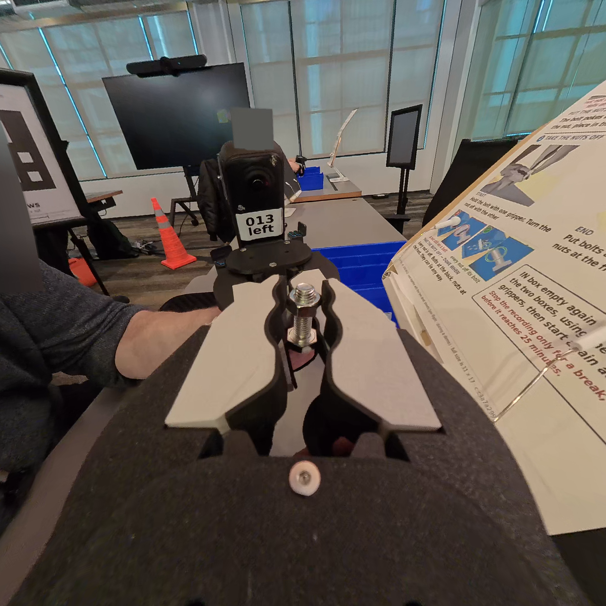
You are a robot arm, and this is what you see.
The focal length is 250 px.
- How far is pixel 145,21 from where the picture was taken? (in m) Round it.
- The camera depth at pixel 145,21 is 3.61 m.
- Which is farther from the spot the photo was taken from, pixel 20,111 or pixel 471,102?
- Seen from the camera, of pixel 20,111 and pixel 471,102 the further one is pixel 471,102.
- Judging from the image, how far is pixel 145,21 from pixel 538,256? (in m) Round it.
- The distance of pixel 145,21 from pixel 538,256 is about 5.76 m.
